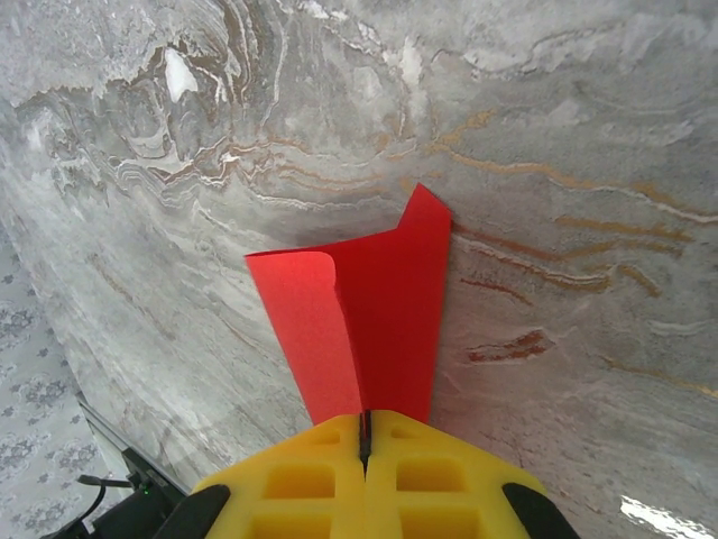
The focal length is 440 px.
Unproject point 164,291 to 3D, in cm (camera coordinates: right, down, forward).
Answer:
(-11.3, 1.2, 25.2)

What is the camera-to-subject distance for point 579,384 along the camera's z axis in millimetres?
99

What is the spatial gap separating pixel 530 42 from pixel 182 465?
0.41m

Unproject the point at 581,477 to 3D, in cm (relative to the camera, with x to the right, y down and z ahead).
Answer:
(5.5, 5.2, 10.8)

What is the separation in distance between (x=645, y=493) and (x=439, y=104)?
0.10 meters

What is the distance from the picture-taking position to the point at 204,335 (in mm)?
236

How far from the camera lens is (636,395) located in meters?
0.09

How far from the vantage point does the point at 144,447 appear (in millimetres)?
462

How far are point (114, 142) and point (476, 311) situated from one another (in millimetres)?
205

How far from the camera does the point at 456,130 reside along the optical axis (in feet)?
0.32

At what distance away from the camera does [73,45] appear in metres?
0.21

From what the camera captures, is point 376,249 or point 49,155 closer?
point 376,249

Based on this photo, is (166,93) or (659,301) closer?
(659,301)

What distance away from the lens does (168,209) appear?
0.21m

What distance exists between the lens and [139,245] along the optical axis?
0.823 feet

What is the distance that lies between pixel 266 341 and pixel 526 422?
116mm

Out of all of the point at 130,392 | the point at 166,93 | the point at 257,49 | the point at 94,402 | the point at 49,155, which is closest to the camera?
the point at 257,49
